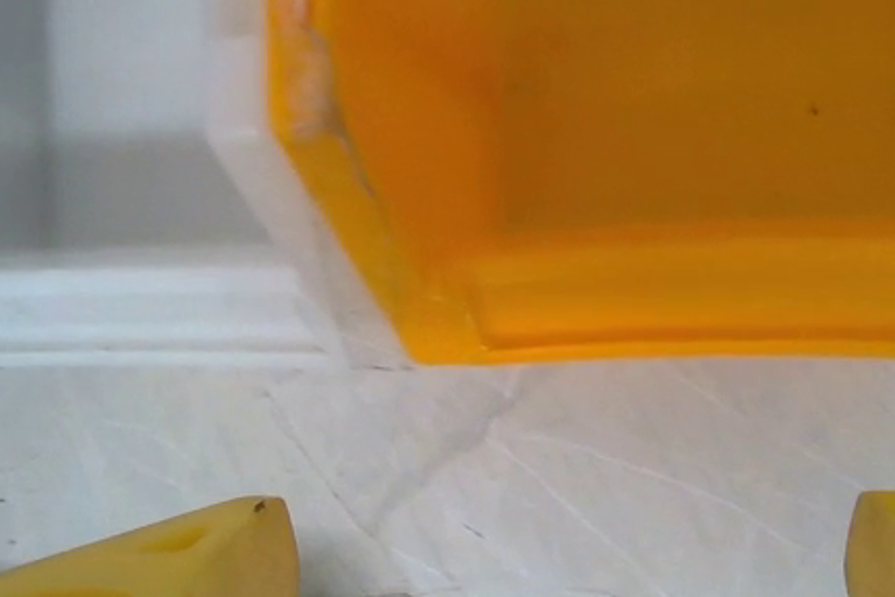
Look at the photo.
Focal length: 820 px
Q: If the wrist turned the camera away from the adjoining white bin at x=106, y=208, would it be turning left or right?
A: Right
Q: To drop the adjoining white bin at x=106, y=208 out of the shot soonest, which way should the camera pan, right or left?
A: Right
